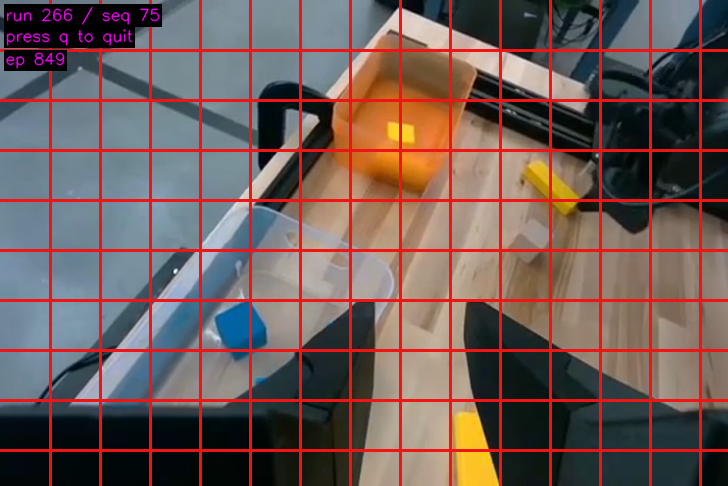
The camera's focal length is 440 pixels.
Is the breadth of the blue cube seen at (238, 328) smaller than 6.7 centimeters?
Yes.
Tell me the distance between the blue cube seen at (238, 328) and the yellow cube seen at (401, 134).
Between the blue cube seen at (238, 328) and the yellow cube seen at (401, 134), the distance is 28.2 centimeters.
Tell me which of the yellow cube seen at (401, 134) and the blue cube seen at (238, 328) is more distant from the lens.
Measured from the camera, the farther of the yellow cube seen at (401, 134) and the blue cube seen at (238, 328) is the yellow cube.
